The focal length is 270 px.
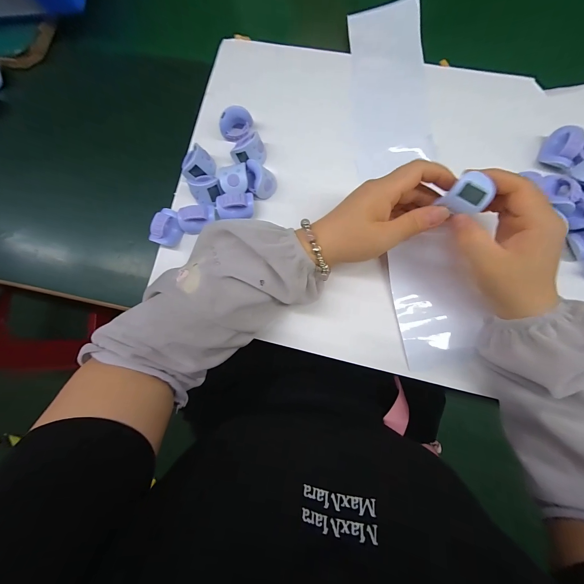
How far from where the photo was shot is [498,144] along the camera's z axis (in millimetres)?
398

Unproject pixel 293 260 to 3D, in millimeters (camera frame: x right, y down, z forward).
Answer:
(1, -28, 239)

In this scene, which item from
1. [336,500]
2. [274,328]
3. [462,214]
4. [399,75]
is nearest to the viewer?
[336,500]

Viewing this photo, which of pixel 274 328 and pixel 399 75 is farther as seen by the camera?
pixel 399 75

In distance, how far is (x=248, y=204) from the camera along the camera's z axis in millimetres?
303

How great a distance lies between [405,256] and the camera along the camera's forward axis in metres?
0.292

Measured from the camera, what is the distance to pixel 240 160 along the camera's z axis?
312 mm

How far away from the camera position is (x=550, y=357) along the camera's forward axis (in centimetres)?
20.9

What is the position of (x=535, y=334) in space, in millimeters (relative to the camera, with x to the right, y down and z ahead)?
(199, 35, 220)

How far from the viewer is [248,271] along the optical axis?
0.786 ft

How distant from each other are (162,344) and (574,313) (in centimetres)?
34.0

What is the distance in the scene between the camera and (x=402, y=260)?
294 millimetres

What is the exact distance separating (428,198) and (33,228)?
28.01 inches

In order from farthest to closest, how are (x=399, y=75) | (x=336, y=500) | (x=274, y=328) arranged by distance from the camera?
1. (x=399, y=75)
2. (x=274, y=328)
3. (x=336, y=500)

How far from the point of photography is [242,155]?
30.9cm

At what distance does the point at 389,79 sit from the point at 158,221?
341 millimetres

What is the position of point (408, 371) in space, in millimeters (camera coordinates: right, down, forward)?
(124, 84, 286)

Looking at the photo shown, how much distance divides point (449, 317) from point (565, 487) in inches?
6.39

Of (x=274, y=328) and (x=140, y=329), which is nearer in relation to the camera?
(x=140, y=329)

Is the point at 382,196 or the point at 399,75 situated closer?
the point at 382,196

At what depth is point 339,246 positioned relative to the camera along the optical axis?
0.802 feet

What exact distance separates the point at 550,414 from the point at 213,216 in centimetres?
36.5

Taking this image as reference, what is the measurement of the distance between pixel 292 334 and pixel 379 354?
0.098 metres
